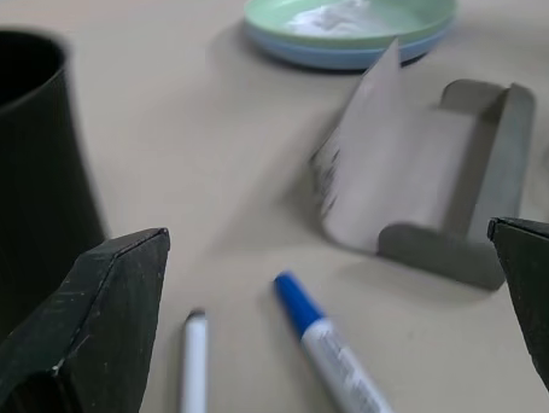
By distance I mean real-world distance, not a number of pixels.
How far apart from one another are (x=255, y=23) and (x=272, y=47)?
31mm

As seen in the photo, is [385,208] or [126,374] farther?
[385,208]

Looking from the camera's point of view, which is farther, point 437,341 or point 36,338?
point 437,341

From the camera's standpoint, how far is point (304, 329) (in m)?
0.18

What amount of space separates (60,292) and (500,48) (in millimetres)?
375

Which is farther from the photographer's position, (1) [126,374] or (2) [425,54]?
(2) [425,54]

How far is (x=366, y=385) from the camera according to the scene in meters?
0.17

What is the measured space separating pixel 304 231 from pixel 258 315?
0.05m

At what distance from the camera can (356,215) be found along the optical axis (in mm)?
230

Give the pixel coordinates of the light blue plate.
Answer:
(340,48)

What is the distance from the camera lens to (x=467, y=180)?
246 mm

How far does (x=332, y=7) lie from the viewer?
0.44 meters

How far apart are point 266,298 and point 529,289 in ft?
0.40

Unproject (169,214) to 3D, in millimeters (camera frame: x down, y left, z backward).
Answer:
(4, 52, -238)

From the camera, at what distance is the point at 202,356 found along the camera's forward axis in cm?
17.6

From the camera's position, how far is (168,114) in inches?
12.18

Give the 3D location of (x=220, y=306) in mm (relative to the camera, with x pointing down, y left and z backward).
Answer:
(41, 22, -196)

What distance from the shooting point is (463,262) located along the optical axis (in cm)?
19.6
